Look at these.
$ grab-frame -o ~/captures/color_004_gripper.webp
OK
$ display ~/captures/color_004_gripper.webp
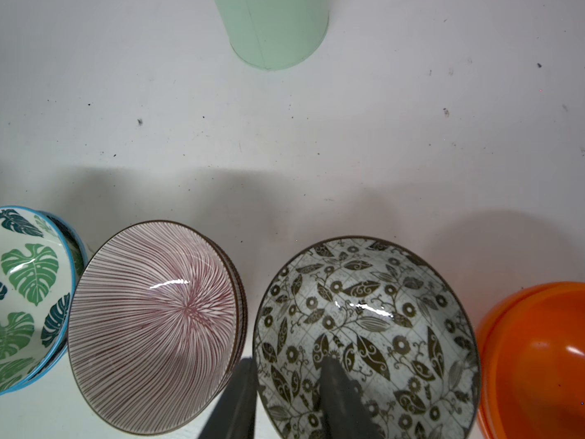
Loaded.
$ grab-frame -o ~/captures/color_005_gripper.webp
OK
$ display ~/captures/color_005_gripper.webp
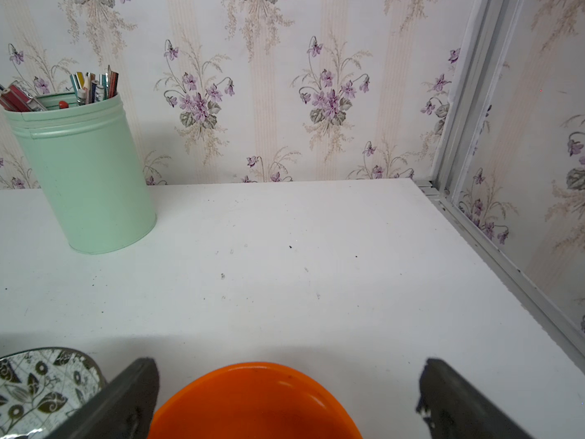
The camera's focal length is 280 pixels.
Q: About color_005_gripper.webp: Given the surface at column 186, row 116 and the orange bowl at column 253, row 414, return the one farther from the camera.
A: the surface at column 186, row 116
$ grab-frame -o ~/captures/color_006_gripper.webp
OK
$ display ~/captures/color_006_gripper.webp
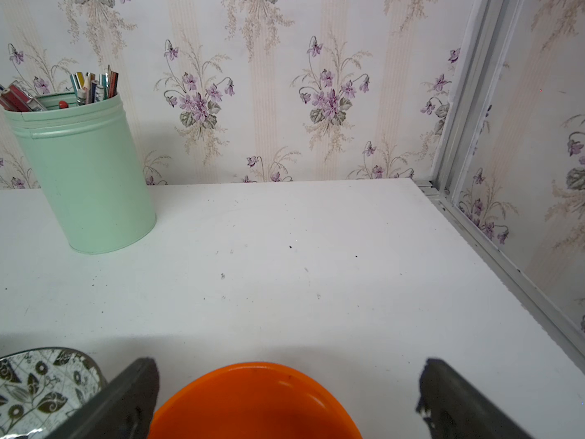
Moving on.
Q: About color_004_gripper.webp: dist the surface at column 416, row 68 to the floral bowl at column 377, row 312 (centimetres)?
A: 20.8 centimeters
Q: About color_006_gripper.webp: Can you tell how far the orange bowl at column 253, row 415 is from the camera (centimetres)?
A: 15.8 centimeters
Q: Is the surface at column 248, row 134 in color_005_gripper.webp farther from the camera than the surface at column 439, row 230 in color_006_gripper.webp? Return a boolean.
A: true
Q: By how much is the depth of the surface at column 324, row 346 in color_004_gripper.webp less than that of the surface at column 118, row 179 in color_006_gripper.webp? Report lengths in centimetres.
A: 11.2 centimeters
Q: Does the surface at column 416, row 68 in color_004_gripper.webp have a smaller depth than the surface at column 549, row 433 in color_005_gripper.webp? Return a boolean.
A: false
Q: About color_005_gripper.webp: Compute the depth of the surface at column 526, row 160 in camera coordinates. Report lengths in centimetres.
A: 39.0 centimeters
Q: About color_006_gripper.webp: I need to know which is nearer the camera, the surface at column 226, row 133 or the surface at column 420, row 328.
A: the surface at column 420, row 328
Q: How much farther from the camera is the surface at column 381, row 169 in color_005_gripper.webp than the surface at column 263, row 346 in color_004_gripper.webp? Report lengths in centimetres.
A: 37.1 centimeters
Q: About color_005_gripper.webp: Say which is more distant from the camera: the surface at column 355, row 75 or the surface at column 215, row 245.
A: the surface at column 355, row 75
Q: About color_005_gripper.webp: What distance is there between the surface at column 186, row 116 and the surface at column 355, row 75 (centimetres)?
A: 28.5 centimeters
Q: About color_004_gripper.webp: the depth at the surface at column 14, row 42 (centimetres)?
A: 32.3 centimeters
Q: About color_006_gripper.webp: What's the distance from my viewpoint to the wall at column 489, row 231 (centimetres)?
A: 45.8 centimeters
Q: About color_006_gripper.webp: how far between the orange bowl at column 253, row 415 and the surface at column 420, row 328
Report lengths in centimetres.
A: 16.7 centimeters
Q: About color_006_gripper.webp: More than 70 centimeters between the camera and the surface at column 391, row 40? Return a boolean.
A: false
